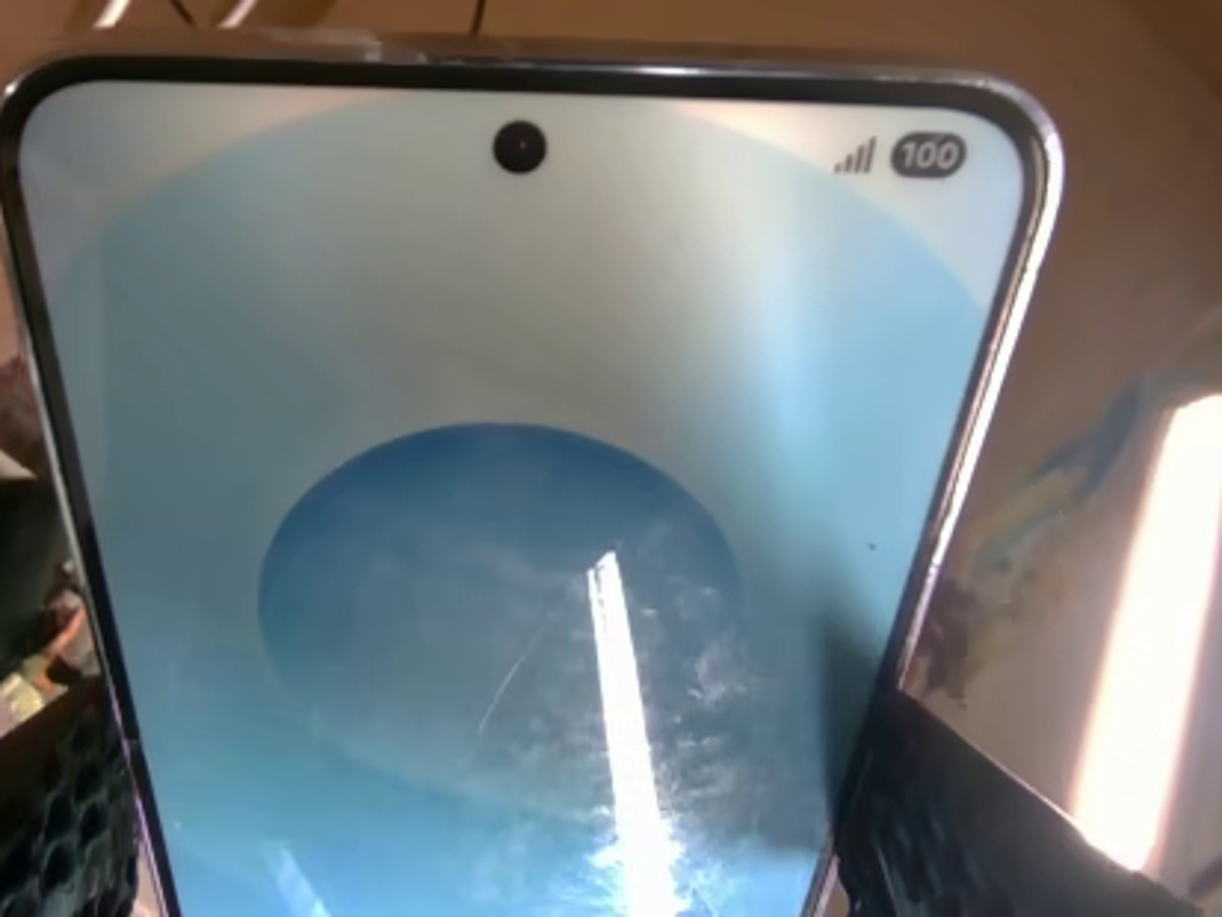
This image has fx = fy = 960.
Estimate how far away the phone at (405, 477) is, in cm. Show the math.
True span ≈ 7.1 cm
Opposite edges: (57, 477), (966, 477)
Span in the image = 966 - 57 = 909 px
Distance = focal length × true span / span in the image = 960 × 7.1 / 909 = 7.5 cm
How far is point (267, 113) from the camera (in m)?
0.064
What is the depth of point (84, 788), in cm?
7.9
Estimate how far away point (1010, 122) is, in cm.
6.3
